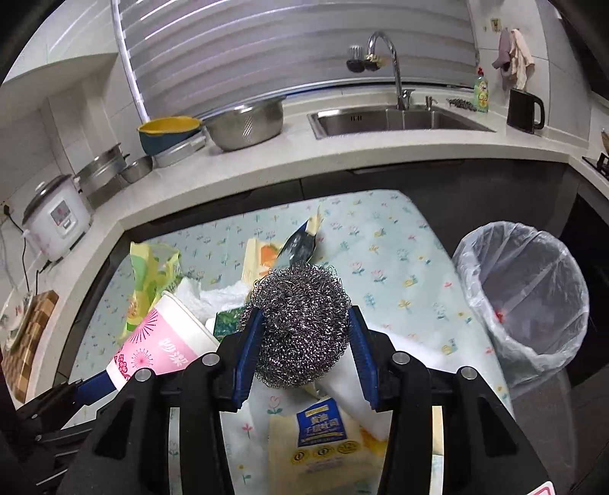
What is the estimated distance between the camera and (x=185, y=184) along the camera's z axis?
51.0 cm

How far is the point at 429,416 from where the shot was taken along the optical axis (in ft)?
0.16

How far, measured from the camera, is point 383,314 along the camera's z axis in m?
0.24

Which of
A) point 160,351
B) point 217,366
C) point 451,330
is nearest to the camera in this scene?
point 217,366

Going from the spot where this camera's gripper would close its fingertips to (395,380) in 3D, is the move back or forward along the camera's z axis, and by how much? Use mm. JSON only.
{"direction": "back", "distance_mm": 62}

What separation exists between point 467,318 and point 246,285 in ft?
0.87

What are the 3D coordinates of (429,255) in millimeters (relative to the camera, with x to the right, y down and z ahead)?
(166, 0, 287)

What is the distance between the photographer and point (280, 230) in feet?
1.30

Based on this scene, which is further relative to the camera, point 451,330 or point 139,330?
point 451,330

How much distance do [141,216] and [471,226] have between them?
943 millimetres

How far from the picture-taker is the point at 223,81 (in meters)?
0.76

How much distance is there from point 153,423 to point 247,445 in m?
0.17

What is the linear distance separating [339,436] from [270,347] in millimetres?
98

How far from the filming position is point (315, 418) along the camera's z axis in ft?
0.54

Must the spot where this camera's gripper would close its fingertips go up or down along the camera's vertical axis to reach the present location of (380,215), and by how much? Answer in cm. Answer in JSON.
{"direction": "up", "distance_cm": 10.2}

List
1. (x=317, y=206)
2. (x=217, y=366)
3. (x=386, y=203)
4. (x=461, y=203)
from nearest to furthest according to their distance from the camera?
1. (x=217, y=366)
2. (x=386, y=203)
3. (x=317, y=206)
4. (x=461, y=203)

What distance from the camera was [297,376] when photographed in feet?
0.40

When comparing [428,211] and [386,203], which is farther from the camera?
[428,211]

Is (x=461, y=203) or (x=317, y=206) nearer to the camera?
(x=317, y=206)

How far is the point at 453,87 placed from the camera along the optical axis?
0.78m

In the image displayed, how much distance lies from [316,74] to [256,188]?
0.71m

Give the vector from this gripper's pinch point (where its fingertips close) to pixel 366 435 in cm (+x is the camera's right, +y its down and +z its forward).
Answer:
(4.3, 9.4, 0.2)

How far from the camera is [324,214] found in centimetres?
40.6

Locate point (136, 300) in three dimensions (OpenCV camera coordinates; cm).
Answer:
(-18.4, 4.9, 20.5)

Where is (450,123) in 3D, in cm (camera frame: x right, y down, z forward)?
(54.7, -50.1, 66.6)

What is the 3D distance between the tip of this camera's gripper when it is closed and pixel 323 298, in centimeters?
1.6

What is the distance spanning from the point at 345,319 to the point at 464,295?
0.19 metres
